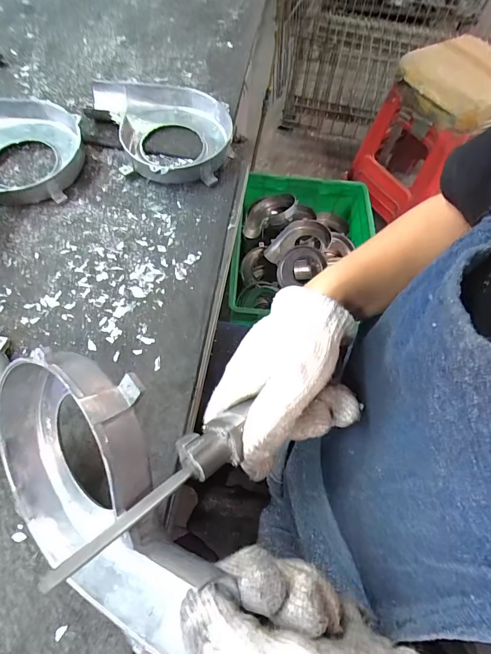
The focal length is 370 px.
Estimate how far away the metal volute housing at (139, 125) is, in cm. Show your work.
Edges: (93, 109), (228, 109)
Physical size ≈ 18.0 cm
Size in pixels = 228 − 93 = 135 px
Distance from the camera = focal length × physical size / size in pixels = 370 × 18.0 / 135 = 49.3 cm
